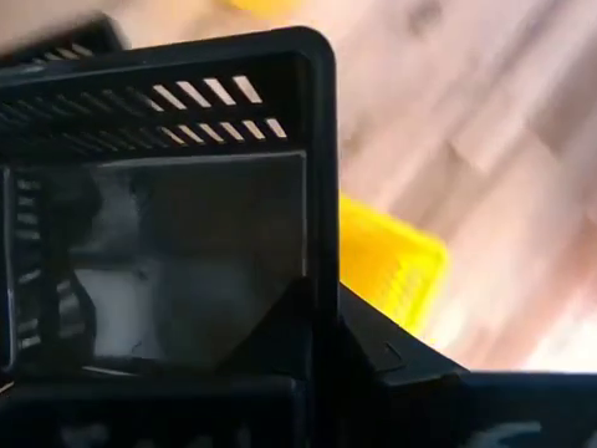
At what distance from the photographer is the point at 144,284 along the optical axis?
0.174 m

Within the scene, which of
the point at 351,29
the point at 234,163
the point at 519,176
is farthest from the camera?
the point at 519,176

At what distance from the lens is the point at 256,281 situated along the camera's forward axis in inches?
6.46

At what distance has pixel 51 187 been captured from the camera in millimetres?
181

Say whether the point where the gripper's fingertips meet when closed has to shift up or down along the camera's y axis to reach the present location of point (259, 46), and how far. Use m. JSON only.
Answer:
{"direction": "up", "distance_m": 0.061}

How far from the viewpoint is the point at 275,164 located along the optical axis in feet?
0.534

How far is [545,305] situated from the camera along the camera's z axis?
325 mm

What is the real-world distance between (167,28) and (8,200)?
5.85 inches

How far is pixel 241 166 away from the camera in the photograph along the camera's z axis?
0.543ft

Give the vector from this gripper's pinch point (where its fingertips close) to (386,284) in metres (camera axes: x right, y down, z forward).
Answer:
(0.057, 0.024, 0.183)

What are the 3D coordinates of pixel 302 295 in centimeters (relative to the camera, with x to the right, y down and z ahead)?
(0.1, 1.6, 9.2)

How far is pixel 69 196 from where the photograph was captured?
7.07 inches

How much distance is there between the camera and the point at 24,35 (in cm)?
24.2

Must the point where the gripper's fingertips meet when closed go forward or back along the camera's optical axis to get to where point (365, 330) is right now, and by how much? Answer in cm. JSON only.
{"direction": "back", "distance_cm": 3.5}

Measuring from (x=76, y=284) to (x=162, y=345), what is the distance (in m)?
0.050

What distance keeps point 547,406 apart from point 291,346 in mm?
39

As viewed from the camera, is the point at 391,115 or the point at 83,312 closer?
the point at 83,312

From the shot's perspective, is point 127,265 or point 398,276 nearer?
point 127,265

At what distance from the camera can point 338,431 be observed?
0.082 meters

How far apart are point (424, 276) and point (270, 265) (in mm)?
168

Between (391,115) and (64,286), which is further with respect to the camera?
(391,115)

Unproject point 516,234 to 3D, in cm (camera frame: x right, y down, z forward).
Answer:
(16.7, 0.8, 31.7)

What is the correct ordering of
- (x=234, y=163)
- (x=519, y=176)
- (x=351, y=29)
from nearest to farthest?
(x=234, y=163)
(x=351, y=29)
(x=519, y=176)

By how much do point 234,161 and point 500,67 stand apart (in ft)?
0.798

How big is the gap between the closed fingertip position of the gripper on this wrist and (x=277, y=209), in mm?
60

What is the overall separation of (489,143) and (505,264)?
9.3cm

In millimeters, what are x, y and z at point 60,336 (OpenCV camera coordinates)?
(-111, 53, 181)
